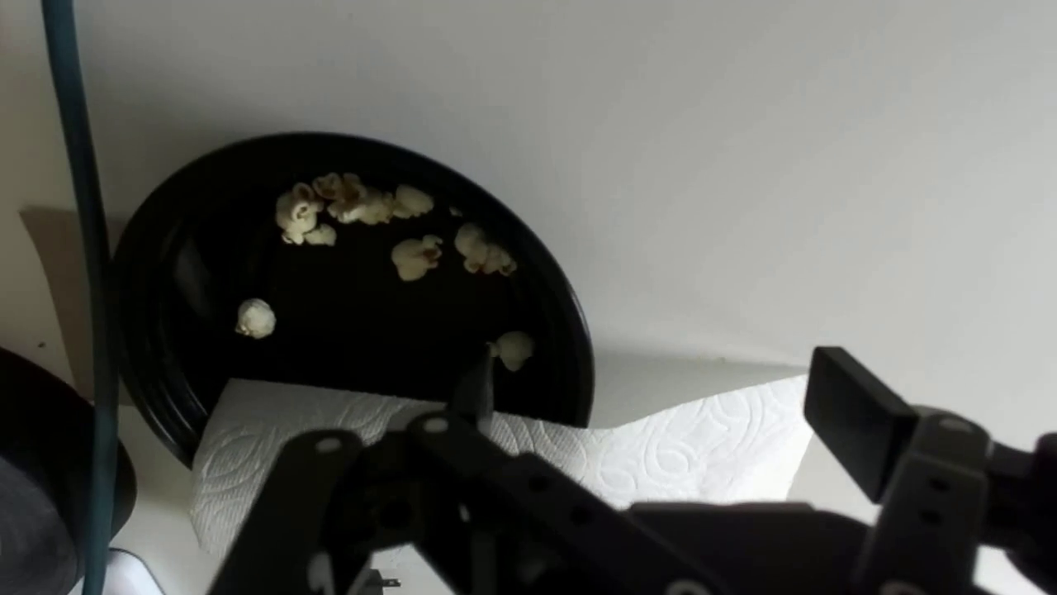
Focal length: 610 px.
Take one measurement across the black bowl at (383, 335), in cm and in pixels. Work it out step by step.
Actual size ≈ 16.2 cm
Edge pixels: (114, 310), (559, 268)
Apparent size = √((559 − 114)² + (310 − 268)²) = 447 px
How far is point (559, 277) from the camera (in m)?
0.201
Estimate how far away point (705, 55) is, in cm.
20.9
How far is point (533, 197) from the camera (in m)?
0.239
